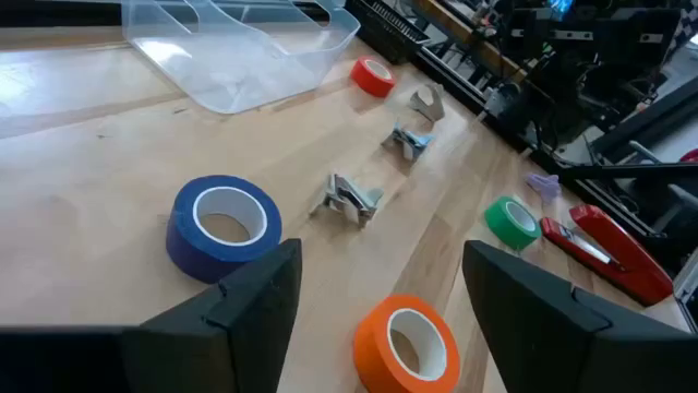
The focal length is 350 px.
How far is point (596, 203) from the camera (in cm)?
67.7
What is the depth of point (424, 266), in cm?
30.2
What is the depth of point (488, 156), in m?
0.572
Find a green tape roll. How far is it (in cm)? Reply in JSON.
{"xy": [513, 223], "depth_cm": 39.1}
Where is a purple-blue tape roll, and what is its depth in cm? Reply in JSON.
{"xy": [219, 194], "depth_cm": 21.6}
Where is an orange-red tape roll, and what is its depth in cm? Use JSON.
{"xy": [404, 314], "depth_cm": 22.8}
